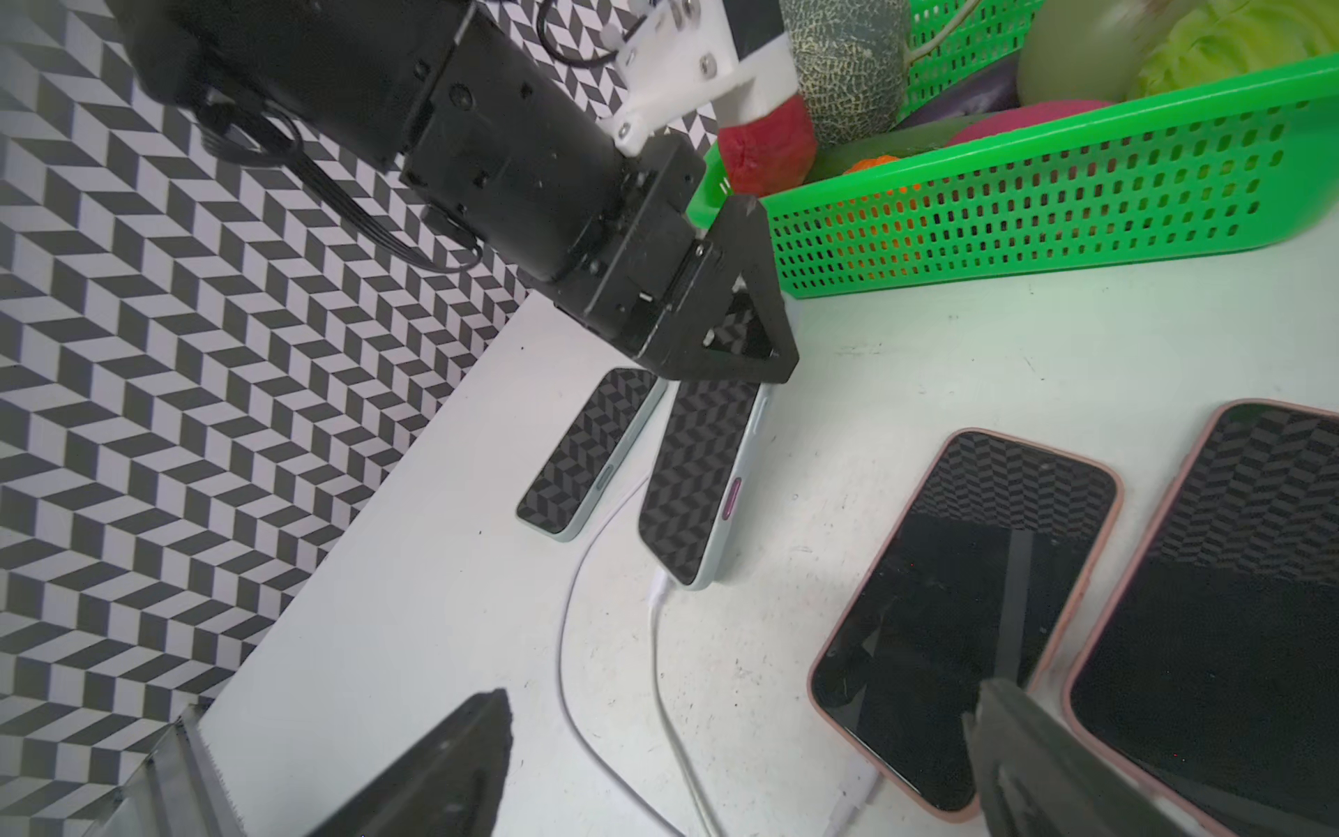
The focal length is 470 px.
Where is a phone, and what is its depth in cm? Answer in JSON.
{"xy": [959, 612], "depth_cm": 18.7}
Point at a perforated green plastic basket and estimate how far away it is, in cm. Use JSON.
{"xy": [1206, 169], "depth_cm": 20.1}
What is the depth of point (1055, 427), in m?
0.219
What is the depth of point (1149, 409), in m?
0.206
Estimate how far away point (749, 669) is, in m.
0.217
